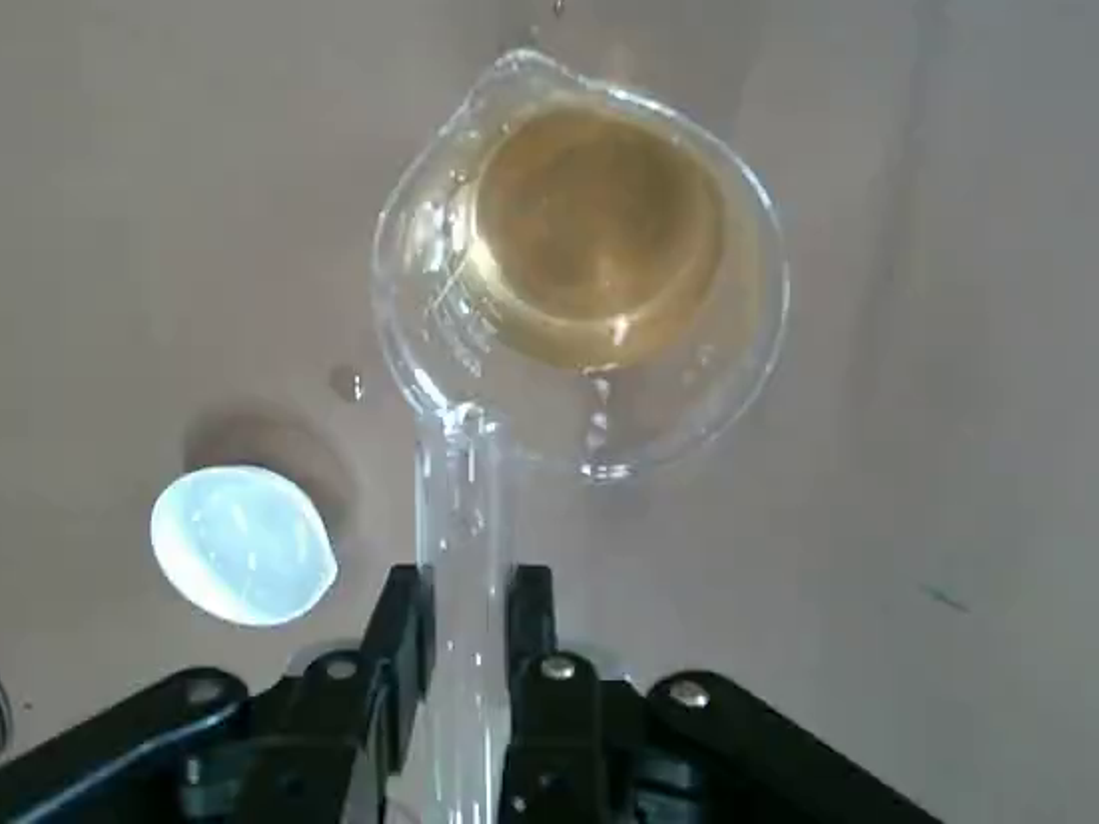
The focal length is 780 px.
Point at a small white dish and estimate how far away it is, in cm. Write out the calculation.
Pixel: (242, 545)
Endpoints: (179, 479), (311, 610)
Size in the image = √((311 - 179)² + (610 - 479)²) = 186 px
True size ≈ 6.6 cm
Depth = focal length · true size / size in the image = 780 · 6.6 / 186 = 27.7 cm
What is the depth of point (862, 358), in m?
0.244
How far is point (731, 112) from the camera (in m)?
0.217
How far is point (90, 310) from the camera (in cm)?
26.7
